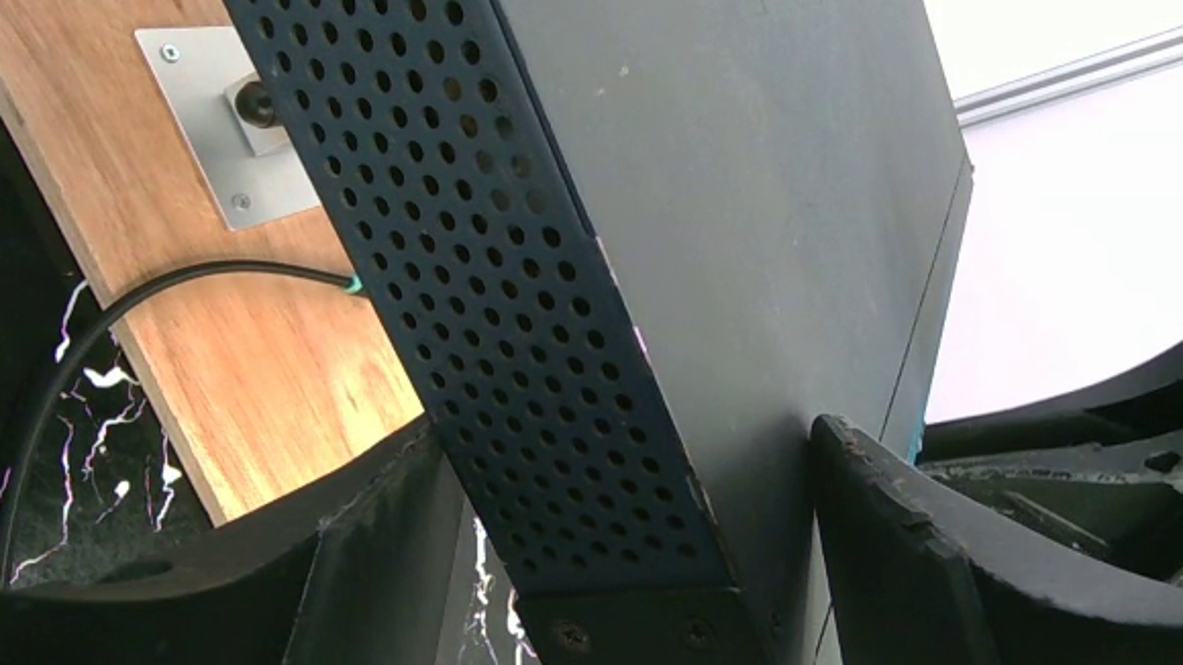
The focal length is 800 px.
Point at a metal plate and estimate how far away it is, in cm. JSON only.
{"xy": [192, 62], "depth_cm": 38.5}
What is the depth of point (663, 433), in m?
0.109
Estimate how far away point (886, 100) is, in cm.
29.0
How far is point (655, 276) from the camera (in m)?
0.112
